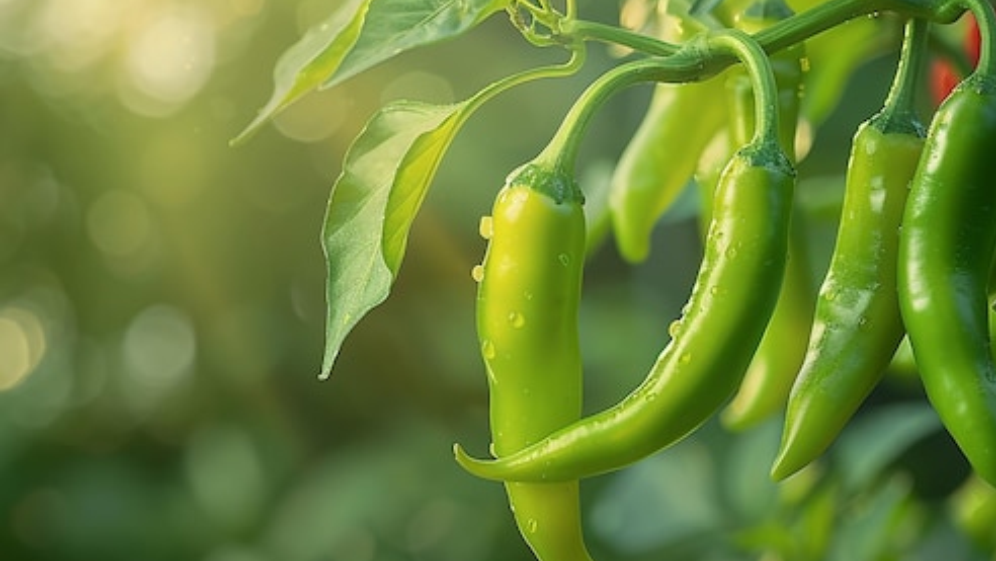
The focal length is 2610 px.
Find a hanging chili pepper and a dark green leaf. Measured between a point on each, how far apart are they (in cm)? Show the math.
Hanging chili pepper: pixel (962, 260), depth ≈ 49.1 cm
Dark green leaf: pixel (379, 207), depth ≈ 50.5 cm
Difference across the image ≈ 11.2 cm
Depth difference = 50.5 - 49.1 = 1.4 cm
Distance = √(difference across the image² + depth difference²) = √(11.2² + 1.4²) = 11.3 cm
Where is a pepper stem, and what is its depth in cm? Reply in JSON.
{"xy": [905, 82], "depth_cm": 50.8}
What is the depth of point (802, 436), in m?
0.504
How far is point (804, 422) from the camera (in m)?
0.504
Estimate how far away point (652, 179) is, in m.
0.609
